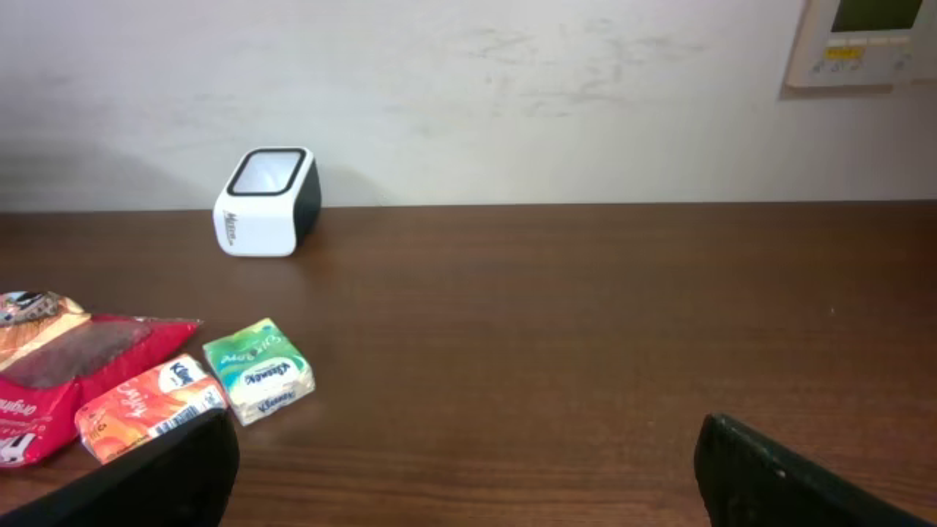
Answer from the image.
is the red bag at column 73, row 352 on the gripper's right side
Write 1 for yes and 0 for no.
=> 0
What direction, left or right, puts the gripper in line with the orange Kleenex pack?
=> left
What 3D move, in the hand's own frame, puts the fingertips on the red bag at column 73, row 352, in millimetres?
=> left: 284, down: 129 and forward: 208
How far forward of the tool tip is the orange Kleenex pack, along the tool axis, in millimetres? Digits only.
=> 170
